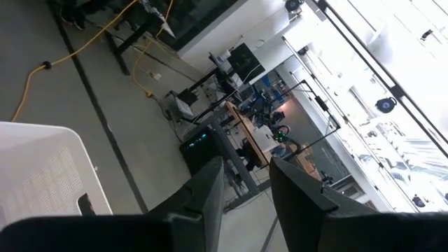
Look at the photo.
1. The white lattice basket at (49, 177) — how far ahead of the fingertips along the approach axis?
22.9 cm
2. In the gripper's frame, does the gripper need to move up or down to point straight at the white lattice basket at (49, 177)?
Down
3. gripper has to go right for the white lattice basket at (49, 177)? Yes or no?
No
